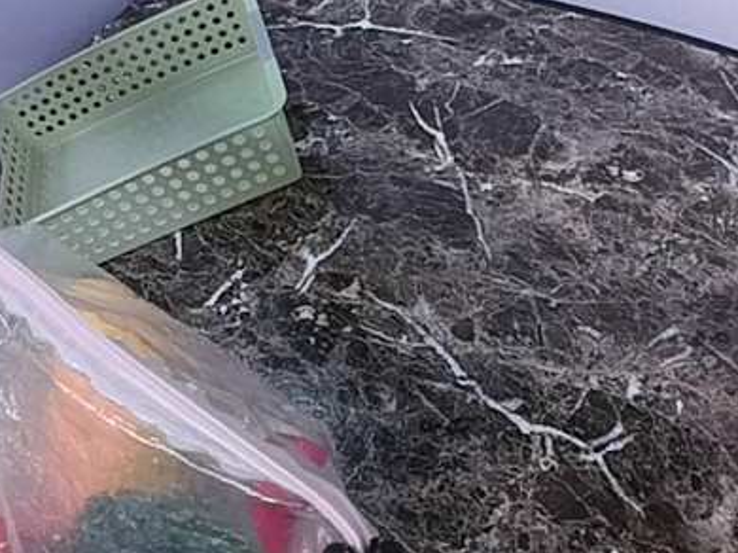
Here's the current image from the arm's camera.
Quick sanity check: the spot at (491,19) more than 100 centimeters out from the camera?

no

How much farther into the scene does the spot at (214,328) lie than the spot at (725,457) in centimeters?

Relative to the spot at (725,457), the spot at (214,328) is further back by 12.7 centimeters.

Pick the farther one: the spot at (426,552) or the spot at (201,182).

Between the spot at (426,552) and the spot at (201,182), the greater distance from the camera belongs to the spot at (201,182).

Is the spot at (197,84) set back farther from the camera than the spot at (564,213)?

yes

